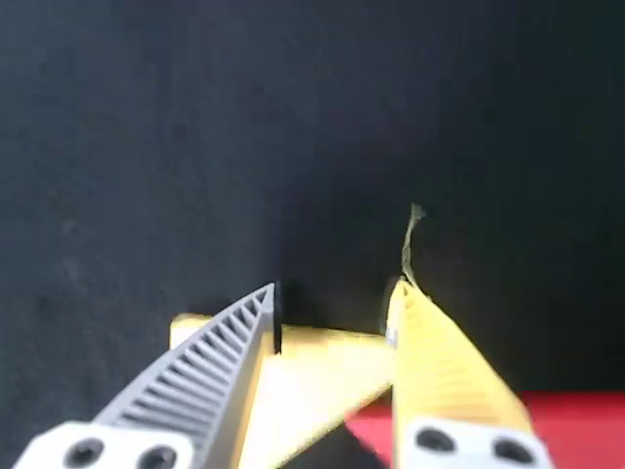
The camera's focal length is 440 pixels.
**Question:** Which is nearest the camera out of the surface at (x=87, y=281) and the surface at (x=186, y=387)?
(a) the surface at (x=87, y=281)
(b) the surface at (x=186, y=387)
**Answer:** (b) the surface at (x=186, y=387)

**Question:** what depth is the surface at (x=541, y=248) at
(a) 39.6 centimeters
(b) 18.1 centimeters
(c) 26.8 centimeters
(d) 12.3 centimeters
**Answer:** (d) 12.3 centimeters

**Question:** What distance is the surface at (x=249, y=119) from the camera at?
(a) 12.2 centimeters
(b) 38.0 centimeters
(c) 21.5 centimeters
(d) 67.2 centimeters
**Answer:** (a) 12.2 centimeters

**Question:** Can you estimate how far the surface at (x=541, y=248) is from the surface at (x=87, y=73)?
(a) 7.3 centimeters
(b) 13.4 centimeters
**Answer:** (b) 13.4 centimeters

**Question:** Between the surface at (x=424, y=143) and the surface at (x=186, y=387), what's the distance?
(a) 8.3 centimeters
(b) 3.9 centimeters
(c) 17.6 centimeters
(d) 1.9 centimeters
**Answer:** (a) 8.3 centimeters

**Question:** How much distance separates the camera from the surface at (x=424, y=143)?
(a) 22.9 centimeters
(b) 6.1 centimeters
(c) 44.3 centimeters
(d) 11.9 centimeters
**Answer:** (d) 11.9 centimeters

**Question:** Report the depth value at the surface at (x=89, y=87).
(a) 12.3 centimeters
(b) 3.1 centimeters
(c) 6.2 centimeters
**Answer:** (a) 12.3 centimeters

